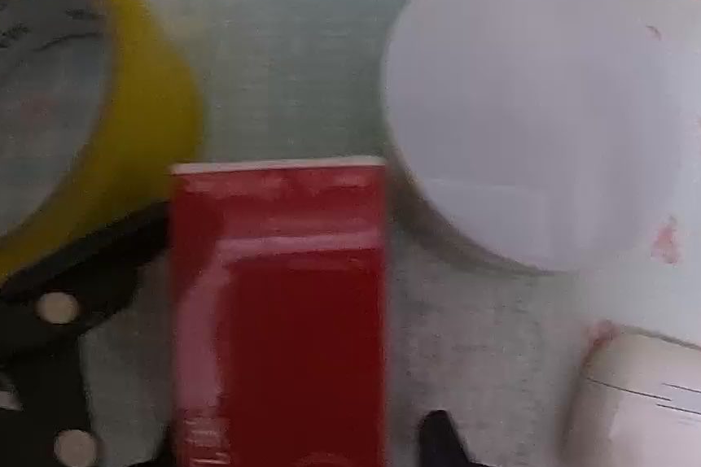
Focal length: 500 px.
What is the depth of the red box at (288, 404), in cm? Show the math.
Physical size ≈ 3.8 cm
Edges: (174, 404), (385, 405)
Apparent size = √((385 − 174)² + (405 − 404)²) = 211 px
Depth = focal length × physical size ÷ apparent size = 500 × 3.8 ÷ 211 = 9.0 cm
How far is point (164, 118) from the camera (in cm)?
10.3
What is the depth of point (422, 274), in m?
0.119
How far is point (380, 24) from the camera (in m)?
0.119
